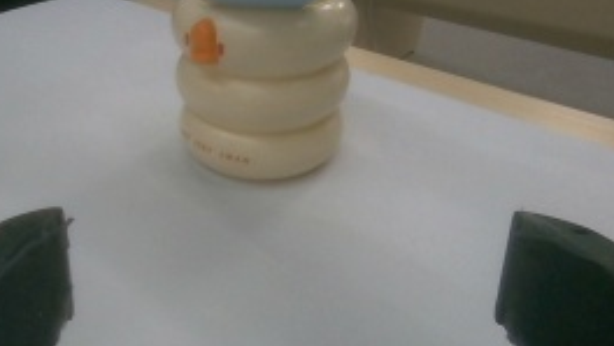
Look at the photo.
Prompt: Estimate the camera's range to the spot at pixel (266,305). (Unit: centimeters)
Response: 22.1 cm

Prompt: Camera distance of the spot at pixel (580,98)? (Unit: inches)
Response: 83.3 in

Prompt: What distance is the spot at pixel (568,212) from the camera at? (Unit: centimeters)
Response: 29.9 cm

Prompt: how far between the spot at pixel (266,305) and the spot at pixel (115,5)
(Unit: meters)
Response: 0.460 m

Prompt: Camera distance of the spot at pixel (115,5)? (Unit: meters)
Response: 0.553 m

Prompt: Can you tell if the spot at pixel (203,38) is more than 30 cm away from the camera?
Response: no

